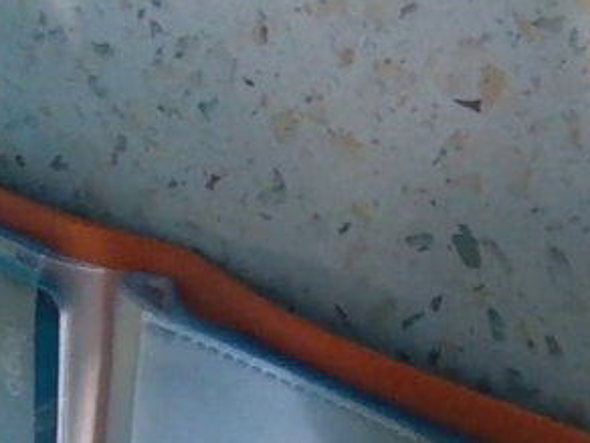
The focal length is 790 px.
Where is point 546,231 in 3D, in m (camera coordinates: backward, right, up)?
(-0.083, 0.027, -0.001)

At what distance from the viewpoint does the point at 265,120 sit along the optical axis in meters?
0.102

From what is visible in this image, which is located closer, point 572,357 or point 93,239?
point 572,357

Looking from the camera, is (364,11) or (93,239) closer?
(364,11)

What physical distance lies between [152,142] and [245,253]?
0.82 inches

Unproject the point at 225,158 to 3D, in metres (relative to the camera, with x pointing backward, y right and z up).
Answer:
(-0.107, -0.009, 0.008)

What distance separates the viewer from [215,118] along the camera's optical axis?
0.107 metres

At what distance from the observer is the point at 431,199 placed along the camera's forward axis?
9.1 cm

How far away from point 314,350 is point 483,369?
0.070ft

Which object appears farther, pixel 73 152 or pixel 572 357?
pixel 73 152

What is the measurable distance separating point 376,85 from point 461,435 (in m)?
0.041

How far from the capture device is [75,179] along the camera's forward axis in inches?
4.91

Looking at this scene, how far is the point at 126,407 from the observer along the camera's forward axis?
0.112 m

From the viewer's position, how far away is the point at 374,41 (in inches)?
3.58

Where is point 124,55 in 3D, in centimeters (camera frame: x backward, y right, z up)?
(-11.4, -2.3, 2.3)

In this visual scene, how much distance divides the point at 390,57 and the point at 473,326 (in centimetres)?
3.2

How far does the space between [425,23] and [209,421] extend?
0.186 ft

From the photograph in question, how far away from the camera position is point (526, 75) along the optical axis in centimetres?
8.2

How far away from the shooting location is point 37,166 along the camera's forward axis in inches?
5.07

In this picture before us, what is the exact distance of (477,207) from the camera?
8.8cm
